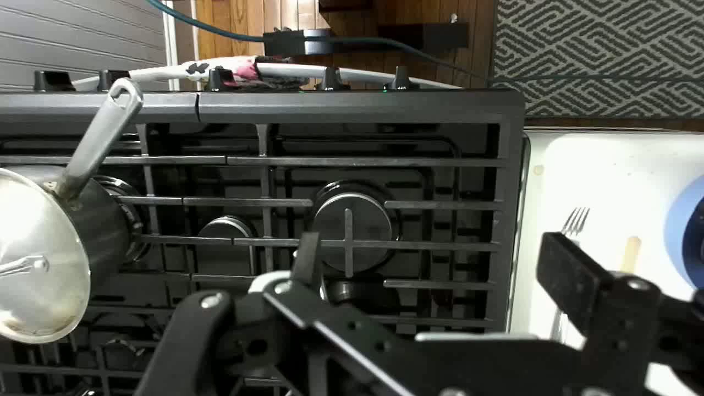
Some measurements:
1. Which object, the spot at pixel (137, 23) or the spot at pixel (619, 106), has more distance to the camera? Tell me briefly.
My answer is the spot at pixel (619, 106).
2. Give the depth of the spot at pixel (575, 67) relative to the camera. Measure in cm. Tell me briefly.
The depth is 135.2 centimetres.
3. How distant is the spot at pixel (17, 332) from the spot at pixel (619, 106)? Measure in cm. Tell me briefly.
It's about 164.1 centimetres.
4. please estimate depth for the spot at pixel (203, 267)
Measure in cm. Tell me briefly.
Roughly 56.0 centimetres from the viewpoint.
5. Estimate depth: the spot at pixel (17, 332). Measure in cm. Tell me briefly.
45.2 centimetres, roughly.
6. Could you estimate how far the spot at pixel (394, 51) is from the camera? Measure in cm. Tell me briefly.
I'd say 138.1 centimetres.
